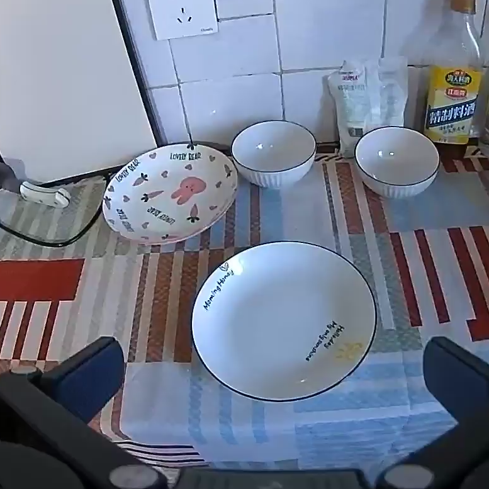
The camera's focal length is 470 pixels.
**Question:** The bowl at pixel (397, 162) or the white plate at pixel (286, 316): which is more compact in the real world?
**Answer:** the bowl

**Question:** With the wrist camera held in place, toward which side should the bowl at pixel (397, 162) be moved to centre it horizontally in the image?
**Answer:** left

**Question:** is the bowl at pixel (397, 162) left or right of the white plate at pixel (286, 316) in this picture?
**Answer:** right

